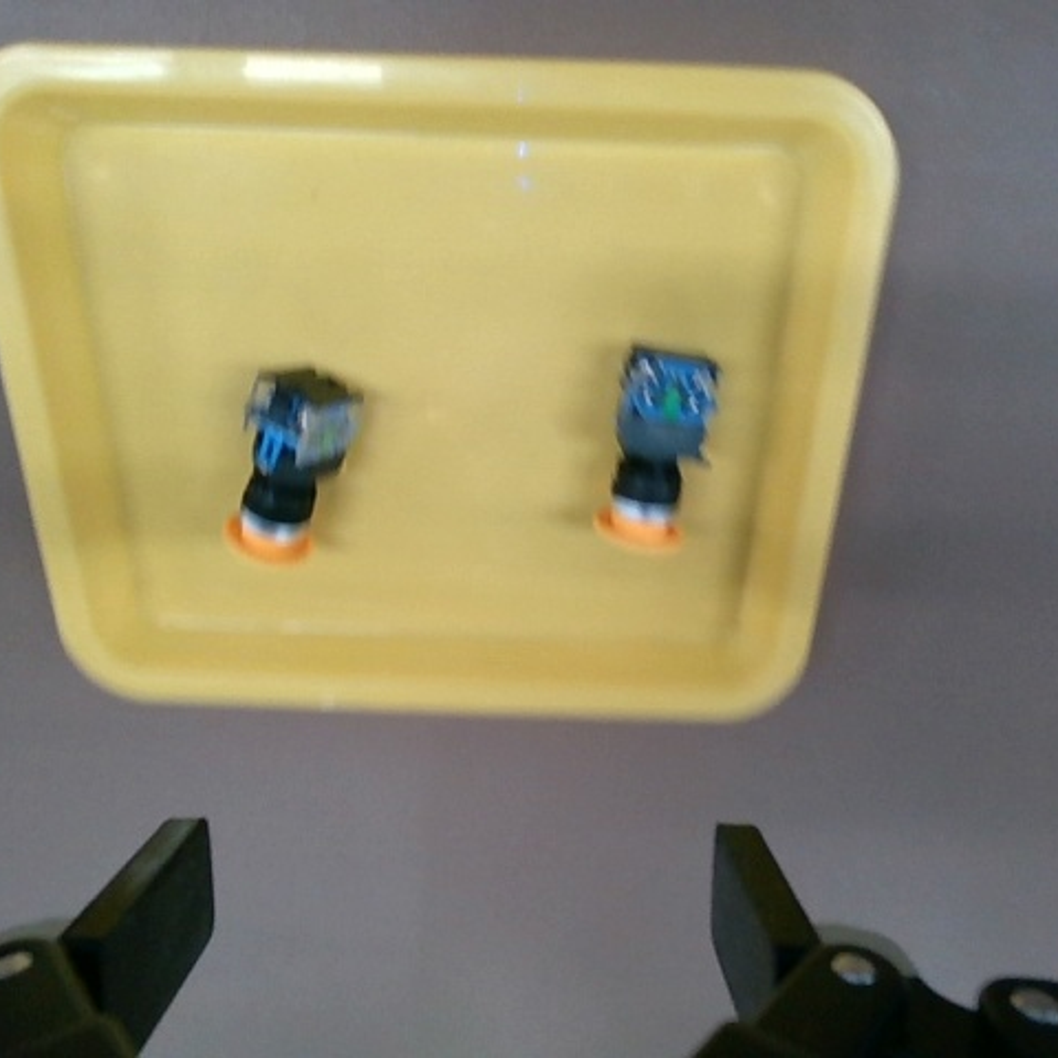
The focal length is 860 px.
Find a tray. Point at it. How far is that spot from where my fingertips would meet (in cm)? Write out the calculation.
Where the fingertips would meet: at (471, 843), depth ≈ 16.4 cm
Tray: at (457, 265), depth ≈ 33.9 cm
Forward = object depth − fingertip depth = 33.9 − 16.4 = 17.5 cm
Right of the fingertips ≈ -1.7 cm
Down from the fingertips ≈ -16.6 cm
Distance = √(forward² + right² + down²) = √(17.5² + (-1.7)² + (-16.6)²) = 24.2 cm
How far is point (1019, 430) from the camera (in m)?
0.363
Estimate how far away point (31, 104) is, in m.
0.297
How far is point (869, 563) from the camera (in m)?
0.390
